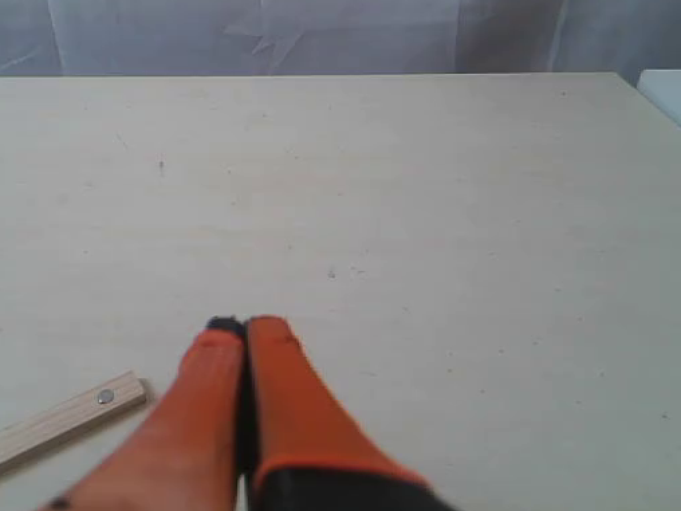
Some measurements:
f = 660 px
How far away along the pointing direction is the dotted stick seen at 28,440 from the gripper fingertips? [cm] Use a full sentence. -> To be level with the dotted stick seen at 28,440, the gripper must still advance 15.3cm.
